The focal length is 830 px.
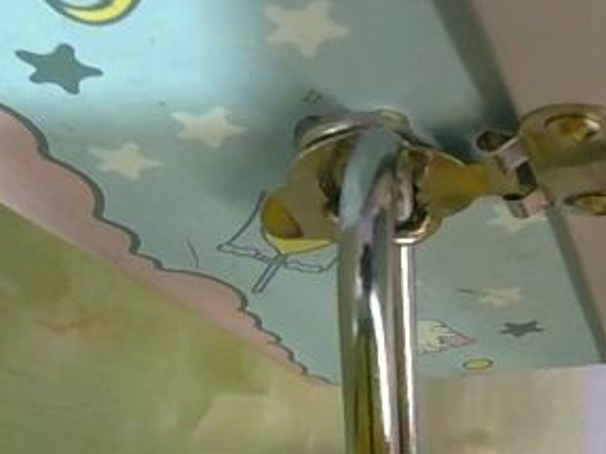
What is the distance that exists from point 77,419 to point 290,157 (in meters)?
0.060

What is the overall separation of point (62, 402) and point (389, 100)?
0.233 ft

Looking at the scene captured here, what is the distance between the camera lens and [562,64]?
62 millimetres

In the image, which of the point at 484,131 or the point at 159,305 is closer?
the point at 484,131

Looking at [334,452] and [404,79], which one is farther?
[334,452]

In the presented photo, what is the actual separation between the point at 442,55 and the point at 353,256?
0.056 ft

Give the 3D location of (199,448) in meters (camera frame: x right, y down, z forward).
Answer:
(-0.018, 0.039, 0.145)

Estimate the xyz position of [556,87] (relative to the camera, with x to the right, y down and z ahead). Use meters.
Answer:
(0.020, -0.011, 0.064)

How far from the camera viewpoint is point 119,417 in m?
0.127

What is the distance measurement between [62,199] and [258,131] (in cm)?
3.0

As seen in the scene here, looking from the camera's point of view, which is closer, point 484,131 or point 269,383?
point 484,131

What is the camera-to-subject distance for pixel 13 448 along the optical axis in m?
0.109

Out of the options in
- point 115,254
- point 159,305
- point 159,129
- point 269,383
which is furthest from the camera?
point 269,383

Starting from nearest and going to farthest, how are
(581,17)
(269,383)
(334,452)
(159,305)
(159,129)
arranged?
1. (581,17)
2. (159,129)
3. (159,305)
4. (269,383)
5. (334,452)

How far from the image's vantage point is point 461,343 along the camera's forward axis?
13.5 cm

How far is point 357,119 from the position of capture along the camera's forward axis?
0.073 metres

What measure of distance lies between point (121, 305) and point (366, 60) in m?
0.075

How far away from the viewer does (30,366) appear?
0.113 metres

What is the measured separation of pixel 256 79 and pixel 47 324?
0.196 feet

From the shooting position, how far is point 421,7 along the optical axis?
61mm

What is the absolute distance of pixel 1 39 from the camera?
0.238 ft

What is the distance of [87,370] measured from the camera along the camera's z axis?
12.2cm

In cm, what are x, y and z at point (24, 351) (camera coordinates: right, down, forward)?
(-3.6, 1.7, 11.2)
